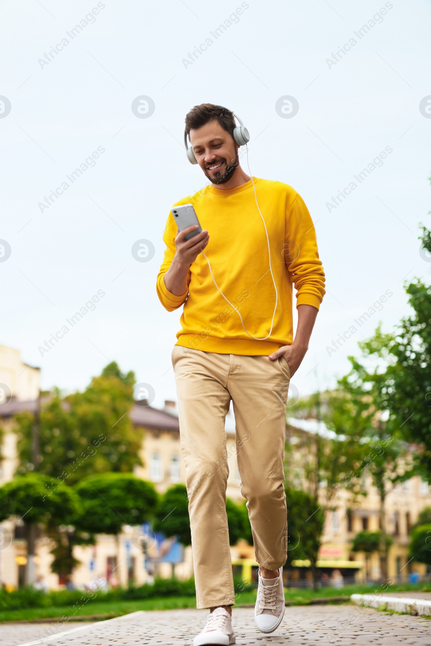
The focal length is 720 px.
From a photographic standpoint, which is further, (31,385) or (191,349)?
(31,385)

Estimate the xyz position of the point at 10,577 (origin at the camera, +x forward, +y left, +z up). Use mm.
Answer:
(47000, 13417, -16650)

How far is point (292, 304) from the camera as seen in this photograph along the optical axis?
13.4 ft

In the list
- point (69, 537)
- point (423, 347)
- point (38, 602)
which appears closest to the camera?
point (423, 347)

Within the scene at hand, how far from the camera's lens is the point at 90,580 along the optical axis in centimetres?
4784

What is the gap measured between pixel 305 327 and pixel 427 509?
66.4 metres

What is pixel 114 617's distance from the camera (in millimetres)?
7246

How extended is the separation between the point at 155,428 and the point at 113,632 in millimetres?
54242

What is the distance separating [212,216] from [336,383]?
17.5m

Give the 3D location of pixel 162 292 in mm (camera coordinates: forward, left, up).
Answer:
(4016, 299, 169)

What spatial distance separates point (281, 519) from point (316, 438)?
1583 cm

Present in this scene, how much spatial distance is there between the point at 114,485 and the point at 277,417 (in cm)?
2384

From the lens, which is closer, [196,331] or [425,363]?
[196,331]

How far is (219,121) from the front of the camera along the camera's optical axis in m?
3.95

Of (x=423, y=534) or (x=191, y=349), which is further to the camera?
(x=423, y=534)

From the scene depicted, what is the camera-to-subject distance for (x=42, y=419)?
41062mm

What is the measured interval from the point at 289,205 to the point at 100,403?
130 feet

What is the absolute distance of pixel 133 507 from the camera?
26062mm

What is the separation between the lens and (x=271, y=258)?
394 cm

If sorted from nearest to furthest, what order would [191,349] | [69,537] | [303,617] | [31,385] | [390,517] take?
1. [191,349]
2. [303,617]
3. [69,537]
4. [31,385]
5. [390,517]

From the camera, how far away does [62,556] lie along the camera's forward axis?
34.5 meters

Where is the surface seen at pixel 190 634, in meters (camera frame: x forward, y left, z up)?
(4.25, 0.15, -1.84)

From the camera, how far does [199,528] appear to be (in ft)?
11.3
